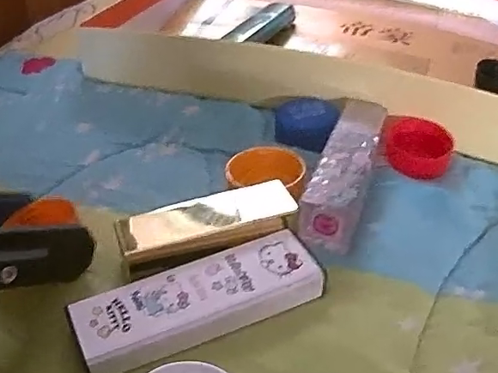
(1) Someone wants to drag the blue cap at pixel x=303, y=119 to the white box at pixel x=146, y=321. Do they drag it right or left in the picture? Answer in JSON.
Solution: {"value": "left"}
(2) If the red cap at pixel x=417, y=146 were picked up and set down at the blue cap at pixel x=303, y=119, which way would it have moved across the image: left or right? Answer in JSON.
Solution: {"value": "left"}
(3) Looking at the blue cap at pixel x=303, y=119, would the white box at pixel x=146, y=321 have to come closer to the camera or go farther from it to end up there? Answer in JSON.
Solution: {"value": "farther"}
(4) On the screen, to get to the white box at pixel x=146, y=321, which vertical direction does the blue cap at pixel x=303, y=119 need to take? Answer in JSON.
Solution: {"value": "down"}
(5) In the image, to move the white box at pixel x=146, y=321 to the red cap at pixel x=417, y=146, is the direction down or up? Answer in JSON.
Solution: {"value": "up"}
